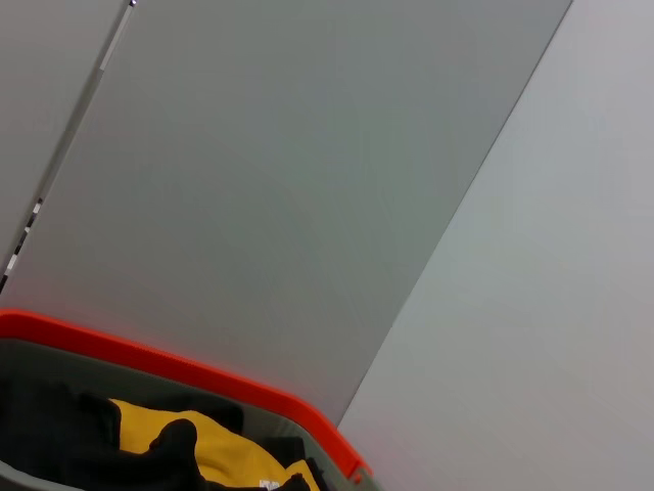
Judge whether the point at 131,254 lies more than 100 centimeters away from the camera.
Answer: no
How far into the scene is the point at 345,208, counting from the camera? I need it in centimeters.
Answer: 64.5 centimeters
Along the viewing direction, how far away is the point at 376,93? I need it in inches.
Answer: 24.1 inches
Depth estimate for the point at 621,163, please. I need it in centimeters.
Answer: 53.2 centimeters
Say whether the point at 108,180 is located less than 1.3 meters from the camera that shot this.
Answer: yes
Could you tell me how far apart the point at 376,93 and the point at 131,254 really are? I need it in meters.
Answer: 0.283 meters
